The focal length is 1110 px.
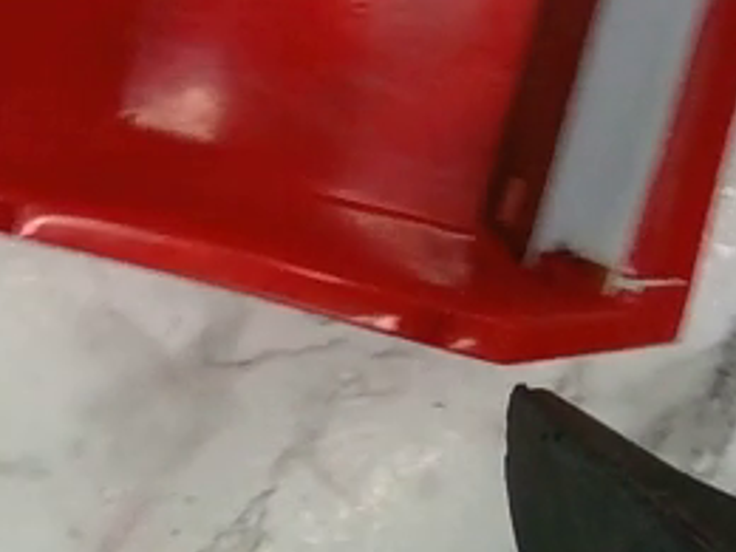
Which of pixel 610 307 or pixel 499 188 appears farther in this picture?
pixel 499 188

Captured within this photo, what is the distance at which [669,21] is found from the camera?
223 mm

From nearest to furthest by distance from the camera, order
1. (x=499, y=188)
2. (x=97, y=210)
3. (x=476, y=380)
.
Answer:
(x=97, y=210)
(x=499, y=188)
(x=476, y=380)

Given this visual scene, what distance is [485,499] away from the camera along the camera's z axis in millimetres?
306

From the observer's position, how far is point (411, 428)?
304mm

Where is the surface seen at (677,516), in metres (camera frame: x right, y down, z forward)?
(0.027, 0.021, 0.101)

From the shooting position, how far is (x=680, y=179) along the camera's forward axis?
237 mm

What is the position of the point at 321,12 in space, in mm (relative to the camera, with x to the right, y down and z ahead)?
(-12, -67, 283)

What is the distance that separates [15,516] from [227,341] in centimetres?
8.8

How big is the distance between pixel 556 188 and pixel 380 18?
7.8 cm

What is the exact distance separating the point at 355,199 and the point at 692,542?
0.204 meters

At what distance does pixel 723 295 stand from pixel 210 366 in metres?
0.135

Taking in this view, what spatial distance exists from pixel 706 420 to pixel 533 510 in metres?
0.170

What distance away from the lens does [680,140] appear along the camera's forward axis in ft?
0.765

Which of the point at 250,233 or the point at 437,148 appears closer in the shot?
the point at 250,233

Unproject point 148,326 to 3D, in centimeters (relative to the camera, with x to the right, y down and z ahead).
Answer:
(-6.2, 1.4, 30.6)

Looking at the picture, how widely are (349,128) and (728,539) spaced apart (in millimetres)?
205

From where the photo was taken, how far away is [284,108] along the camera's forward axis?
289 mm

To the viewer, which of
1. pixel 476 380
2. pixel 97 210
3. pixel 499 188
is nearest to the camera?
pixel 97 210

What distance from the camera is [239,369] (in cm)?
30.6

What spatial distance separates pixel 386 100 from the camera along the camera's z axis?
0.286 m

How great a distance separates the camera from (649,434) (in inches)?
11.71

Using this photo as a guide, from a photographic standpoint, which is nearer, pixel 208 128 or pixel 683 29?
pixel 683 29
